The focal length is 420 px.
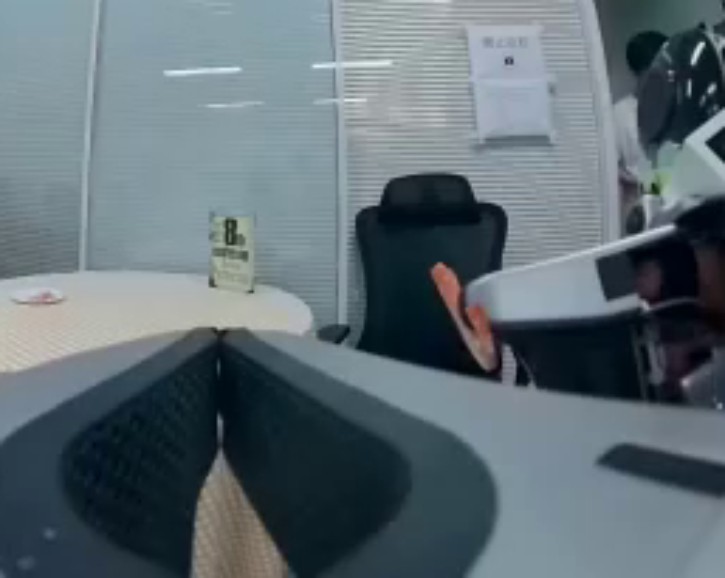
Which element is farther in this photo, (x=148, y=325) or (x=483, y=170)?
(x=483, y=170)

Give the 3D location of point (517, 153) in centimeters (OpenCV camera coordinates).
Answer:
(62.4, -48.5, 167.5)

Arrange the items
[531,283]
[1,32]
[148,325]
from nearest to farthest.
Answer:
1. [531,283]
2. [148,325]
3. [1,32]

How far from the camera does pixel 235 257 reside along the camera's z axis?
129.9 cm

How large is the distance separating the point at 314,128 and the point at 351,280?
604mm

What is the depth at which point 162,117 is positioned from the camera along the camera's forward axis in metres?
1.50

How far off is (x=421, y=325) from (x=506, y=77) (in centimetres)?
98.9

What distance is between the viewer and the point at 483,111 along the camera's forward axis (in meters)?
1.62

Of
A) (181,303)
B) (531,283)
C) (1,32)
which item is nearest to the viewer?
(531,283)

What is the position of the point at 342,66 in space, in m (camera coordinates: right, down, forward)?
(-0.036, -0.846, 1.529)

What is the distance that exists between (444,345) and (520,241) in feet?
1.71

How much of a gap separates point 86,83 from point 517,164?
1857mm

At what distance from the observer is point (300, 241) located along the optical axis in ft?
5.46

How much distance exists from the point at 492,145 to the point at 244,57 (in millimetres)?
1048

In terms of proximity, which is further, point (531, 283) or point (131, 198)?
point (131, 198)

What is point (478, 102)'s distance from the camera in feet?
5.28

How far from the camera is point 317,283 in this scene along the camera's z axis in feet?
5.59

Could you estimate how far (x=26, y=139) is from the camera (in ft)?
4.72

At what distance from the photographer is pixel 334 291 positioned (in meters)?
1.72

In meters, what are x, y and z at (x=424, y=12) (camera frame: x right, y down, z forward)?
(0.318, -1.057, 1.519)

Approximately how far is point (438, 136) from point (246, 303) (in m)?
0.96

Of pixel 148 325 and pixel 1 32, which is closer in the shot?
pixel 148 325

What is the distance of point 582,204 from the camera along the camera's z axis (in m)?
1.75
